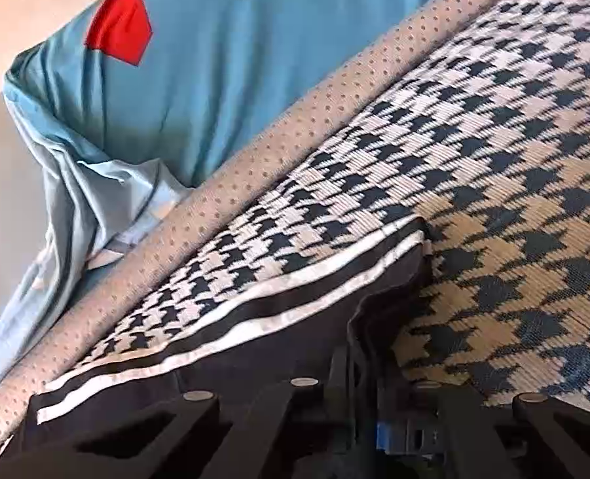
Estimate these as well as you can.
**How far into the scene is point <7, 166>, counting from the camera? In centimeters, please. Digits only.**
30.1

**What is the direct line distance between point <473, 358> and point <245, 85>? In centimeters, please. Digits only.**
24.3

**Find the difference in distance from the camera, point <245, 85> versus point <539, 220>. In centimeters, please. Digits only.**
15.3

